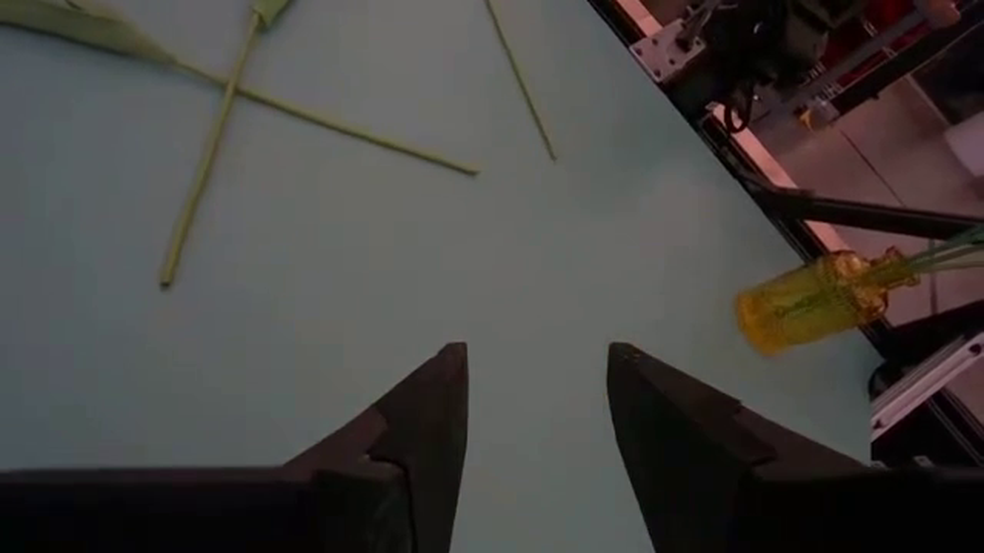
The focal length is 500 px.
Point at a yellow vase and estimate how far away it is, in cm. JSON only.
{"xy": [824, 298], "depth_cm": 41.4}
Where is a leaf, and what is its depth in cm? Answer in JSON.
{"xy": [97, 33], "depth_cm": 25.4}
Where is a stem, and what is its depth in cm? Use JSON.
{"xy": [186, 217], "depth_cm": 24.5}
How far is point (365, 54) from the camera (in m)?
0.352
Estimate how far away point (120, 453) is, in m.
0.197
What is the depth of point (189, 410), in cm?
21.4
